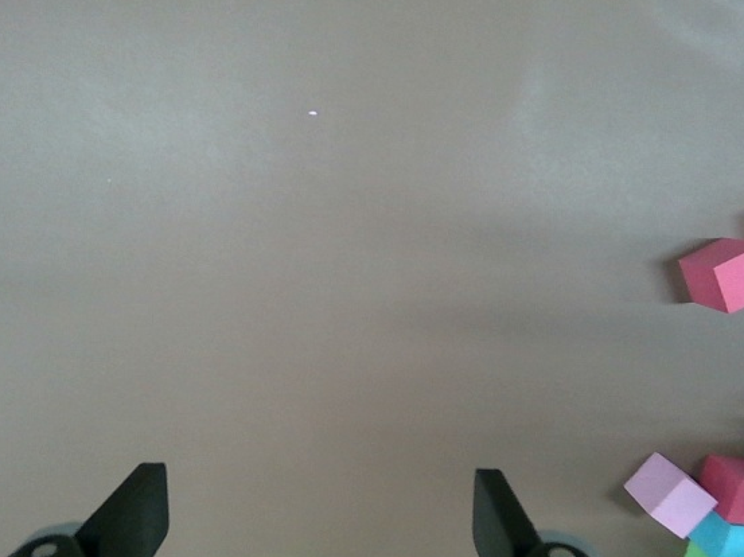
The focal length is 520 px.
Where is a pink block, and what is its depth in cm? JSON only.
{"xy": [731, 275], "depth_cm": 56.6}
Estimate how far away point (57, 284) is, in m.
0.594
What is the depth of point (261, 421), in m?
0.644
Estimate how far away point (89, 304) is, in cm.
60.1
